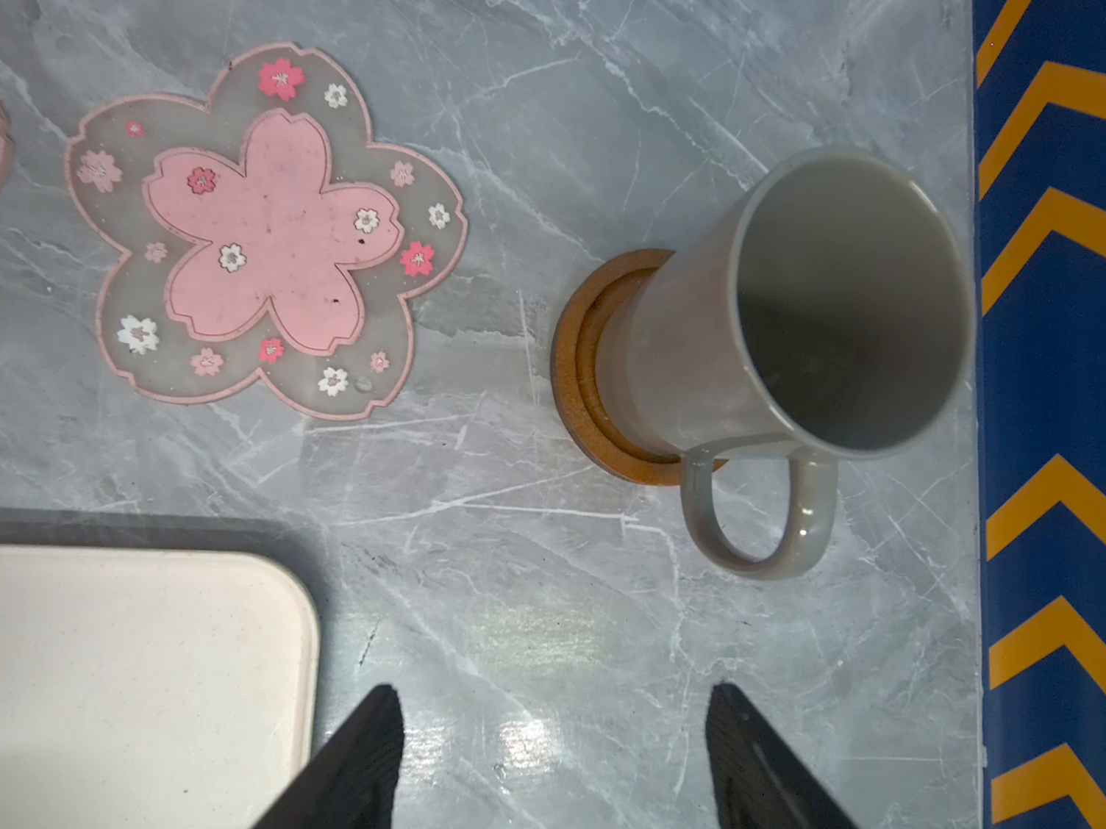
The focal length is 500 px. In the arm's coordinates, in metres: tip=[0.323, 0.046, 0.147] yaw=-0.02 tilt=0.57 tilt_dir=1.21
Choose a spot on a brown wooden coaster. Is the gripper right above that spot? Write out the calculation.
Brown wooden coaster: pixel (622, 273)
Spot straight below the gripper: (485, 567)
Error right in the picture ≈ 0.062 m
Error up in the picture ≈ 0.129 m
Picture right, in the arm's axes = (cos(yaw), sin(yaw)) = (cos(-0.02), sin(-0.02)) = (1.000, -0.020)
Picture up, in the arm's axes = (-sin(yaw), cos(yaw)) = (0.020, 1.000)
Move = error right * picture right + error up * picture up = 0.062 * (1.000, -0.020) + 0.129 * (0.020, 1.000) = (0.065, 0.128) m
New position = tip + move = (0.323, 0.046) + (0.065, 0.128) = (0.388, 0.174) m
Distance to move = sqrt(0.065^2 + 0.128^2) = 0.144 m
Lined up (within 0.02 m)? 0.144 >= 0.02, so no
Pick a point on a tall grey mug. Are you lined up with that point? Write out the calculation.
Tall grey mug: pixel (832, 262)
Spot straight below the gripper: (485, 567)
Error right in the picture ≈ 0.113 m
Error up in the picture ≈ 0.110 m
Picture right, in the arm's axes = (cos(yaw), sin(yaw)) = (cos(-0.02), sin(-0.02)) = (1.000, -0.020)
Picture up, in the arm's axes = (-sin(yaw), cos(yaw)) = (0.020, 1.000)
Move = error right * picture right + error up * picture up = 0.113 * (1.000, -0.020) + 0.110 * (0.020, 1.000) = (0.115, 0.108) m
New position = tip + move = (0.323, 0.046) + (0.115, 0.108) = (0.438, 0.154) m
Distance to move = sqrt(0.115^2 + 0.108^2) = 0.158 m
Lined up (within 0.02 m)? 0.158 >= 0.02, so no
